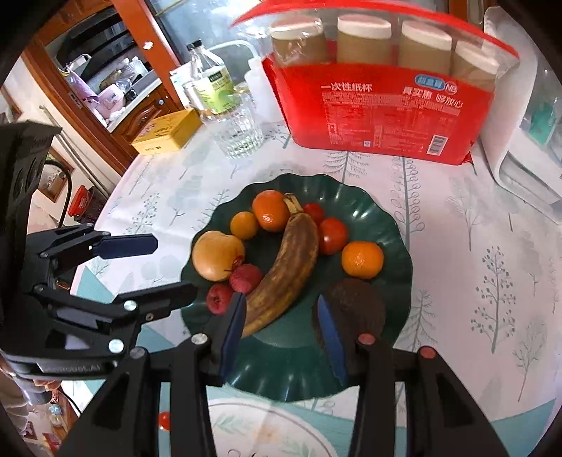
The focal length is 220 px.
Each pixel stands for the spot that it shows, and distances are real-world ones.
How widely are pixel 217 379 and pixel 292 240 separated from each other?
142 mm

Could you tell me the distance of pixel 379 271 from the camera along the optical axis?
0.619ft

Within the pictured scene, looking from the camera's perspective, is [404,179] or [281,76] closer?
[281,76]

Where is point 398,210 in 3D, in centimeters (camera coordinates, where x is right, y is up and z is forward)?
(14.0, 3.8, 22.9)

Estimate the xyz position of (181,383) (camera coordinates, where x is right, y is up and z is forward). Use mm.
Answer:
(-32, -45, 53)

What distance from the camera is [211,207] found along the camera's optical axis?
0.30 m

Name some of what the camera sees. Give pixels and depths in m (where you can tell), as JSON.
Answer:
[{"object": "dark avocado", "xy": [355, 302], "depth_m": 0.145}, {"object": "browned banana", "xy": [288, 267], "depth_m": 0.184}, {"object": "dark green plate", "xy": [372, 218], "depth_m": 0.210}, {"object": "white patterned plate", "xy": [267, 432]}]

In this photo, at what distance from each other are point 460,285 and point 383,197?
14.3cm

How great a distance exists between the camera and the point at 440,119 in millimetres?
170

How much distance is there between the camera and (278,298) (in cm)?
18.1

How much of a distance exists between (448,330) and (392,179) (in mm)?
199

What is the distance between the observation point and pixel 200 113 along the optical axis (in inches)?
16.37

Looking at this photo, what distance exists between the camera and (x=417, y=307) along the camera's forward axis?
0.18 meters

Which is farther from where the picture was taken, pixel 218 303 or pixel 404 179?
pixel 404 179

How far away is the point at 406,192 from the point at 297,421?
0.959 feet

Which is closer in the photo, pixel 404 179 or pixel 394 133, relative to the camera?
pixel 394 133

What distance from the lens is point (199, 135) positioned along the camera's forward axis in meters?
0.41

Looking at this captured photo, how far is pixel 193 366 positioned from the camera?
0.06 metres
